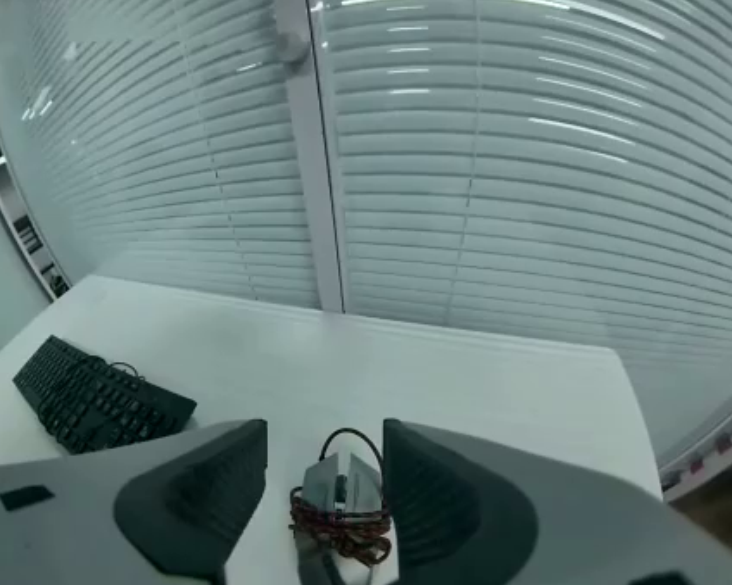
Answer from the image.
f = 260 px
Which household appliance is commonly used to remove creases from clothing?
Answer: An iron
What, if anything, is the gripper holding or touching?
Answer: Nothing clearly; a mouse lies between its fingers.
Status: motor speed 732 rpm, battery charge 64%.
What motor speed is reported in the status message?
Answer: 732 rpm
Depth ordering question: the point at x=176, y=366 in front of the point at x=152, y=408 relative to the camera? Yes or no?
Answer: No.
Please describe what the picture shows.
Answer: A gripper is positioned over a white table bearing a computer mouse wrapped in its cord and a black keyboard, with closed blinds behind glass in the background.
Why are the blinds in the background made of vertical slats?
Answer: They are not; the slats are horizontal.
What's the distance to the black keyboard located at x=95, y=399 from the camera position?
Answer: The camera is 21.6 cm from the black keyboard located at x=95, y=399.
